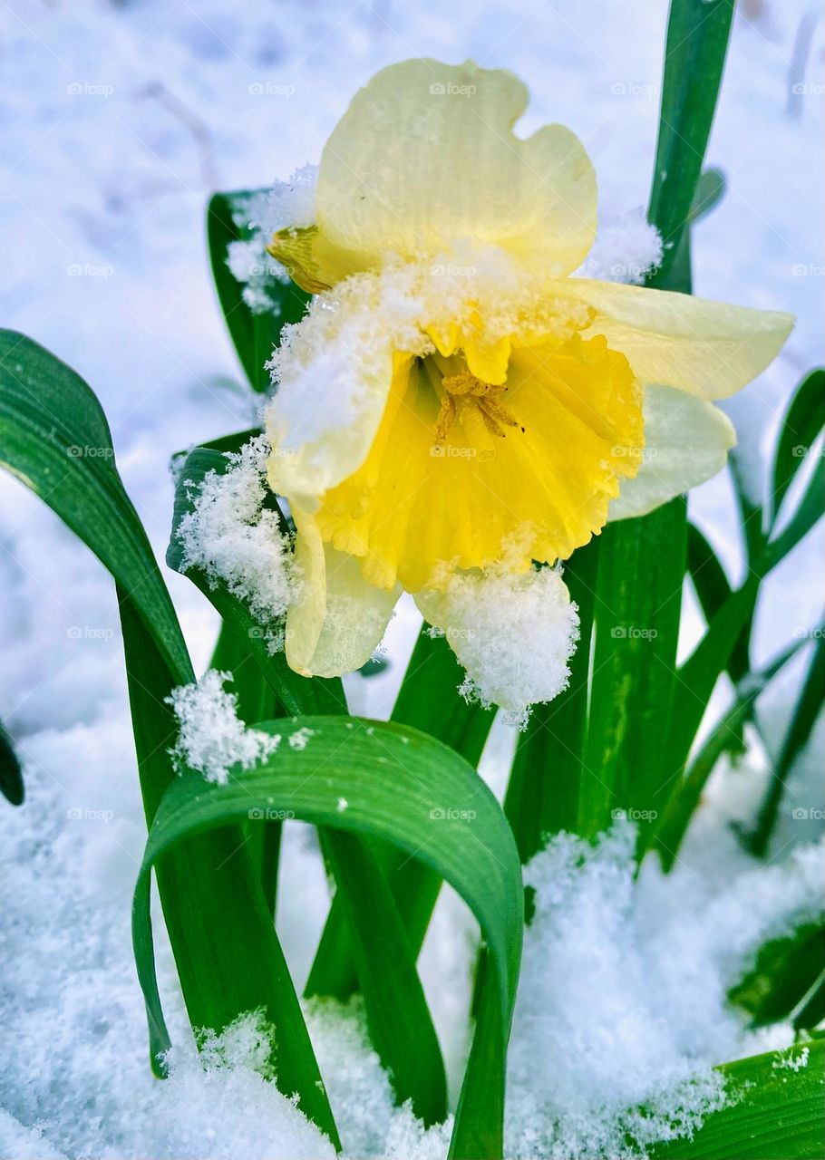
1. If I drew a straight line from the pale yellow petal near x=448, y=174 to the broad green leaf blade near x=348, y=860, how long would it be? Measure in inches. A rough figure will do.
4 in
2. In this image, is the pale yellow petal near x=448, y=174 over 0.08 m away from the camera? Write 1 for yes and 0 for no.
1
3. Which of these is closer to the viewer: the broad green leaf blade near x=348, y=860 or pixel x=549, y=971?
the broad green leaf blade near x=348, y=860
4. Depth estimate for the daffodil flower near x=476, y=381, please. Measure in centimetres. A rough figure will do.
17 cm
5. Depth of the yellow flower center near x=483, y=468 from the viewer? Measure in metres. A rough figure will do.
0.18 m
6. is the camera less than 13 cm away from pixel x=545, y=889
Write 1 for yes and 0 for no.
0
